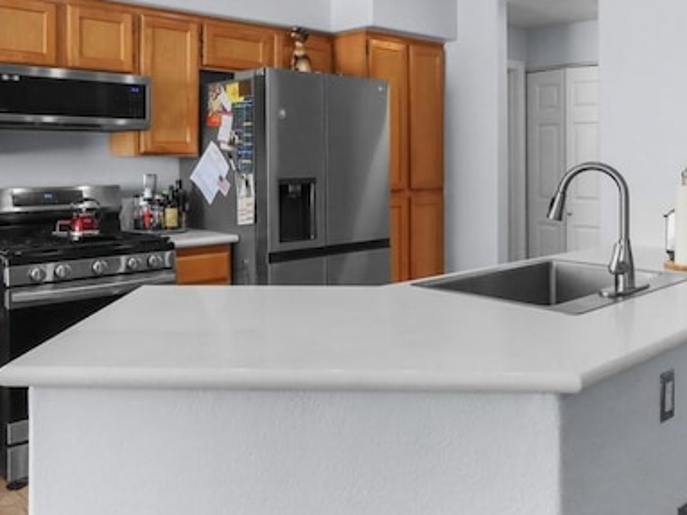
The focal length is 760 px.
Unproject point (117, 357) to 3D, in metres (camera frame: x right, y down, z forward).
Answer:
(-0.38, 0.17, 1.30)

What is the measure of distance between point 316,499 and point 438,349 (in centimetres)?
34

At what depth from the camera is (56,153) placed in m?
3.67

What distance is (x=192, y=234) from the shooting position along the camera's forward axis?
3.80 metres

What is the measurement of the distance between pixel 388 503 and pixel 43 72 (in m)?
2.64

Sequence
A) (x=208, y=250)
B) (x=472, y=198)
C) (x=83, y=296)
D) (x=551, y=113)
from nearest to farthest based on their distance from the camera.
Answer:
(x=83, y=296) → (x=208, y=250) → (x=472, y=198) → (x=551, y=113)

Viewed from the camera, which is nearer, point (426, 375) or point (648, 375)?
point (426, 375)

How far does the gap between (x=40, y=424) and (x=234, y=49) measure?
3.01 m

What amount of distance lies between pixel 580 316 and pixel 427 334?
0.39 m

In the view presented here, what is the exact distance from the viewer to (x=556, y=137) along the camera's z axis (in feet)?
18.6

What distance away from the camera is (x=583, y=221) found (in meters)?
5.60

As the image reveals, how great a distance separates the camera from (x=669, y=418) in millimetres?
1709

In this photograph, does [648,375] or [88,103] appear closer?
[648,375]

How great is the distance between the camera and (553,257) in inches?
106

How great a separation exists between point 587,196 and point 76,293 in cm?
380

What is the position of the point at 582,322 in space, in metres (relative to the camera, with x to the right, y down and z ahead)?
(0.50, 0.13, 1.61)

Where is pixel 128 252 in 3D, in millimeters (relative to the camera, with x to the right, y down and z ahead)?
(-922, -25, 3259)

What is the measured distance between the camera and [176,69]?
380 cm

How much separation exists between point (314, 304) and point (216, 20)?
2.62 metres

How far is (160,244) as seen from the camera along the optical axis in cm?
336

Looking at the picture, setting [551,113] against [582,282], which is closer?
[582,282]

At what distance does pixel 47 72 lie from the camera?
327cm

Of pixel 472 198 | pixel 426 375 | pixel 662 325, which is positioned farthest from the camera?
pixel 472 198
